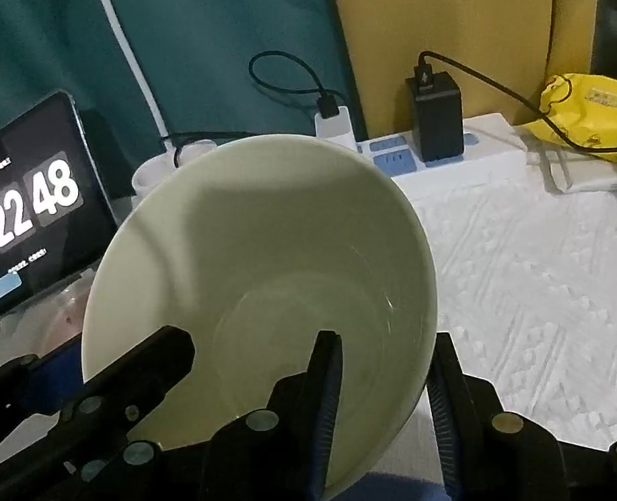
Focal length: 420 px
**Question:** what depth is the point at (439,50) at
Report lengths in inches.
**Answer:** 11.9 in

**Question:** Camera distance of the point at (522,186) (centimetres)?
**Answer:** 31.5 cm

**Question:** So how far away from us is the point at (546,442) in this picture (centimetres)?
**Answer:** 6.2 cm

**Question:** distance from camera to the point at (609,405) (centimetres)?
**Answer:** 18.3 cm

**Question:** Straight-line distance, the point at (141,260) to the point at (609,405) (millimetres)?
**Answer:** 254 mm

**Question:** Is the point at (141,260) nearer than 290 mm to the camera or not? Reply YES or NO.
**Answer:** YES

